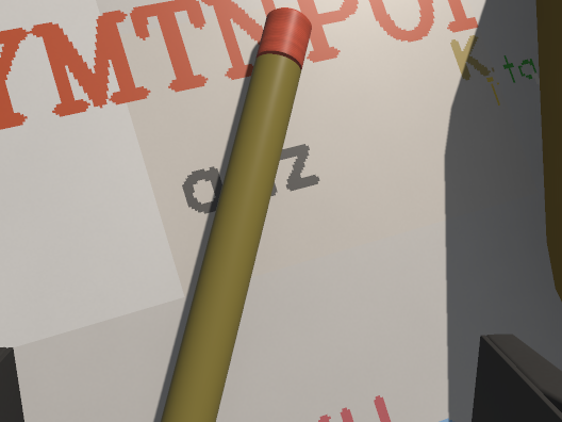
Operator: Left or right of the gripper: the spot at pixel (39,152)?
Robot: left
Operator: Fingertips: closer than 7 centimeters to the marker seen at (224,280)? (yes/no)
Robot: Yes.
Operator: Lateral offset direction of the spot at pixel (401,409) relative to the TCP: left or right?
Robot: right
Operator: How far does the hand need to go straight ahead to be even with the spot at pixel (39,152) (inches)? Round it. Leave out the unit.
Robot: 2
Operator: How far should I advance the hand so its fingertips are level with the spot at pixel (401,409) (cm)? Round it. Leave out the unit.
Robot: 3
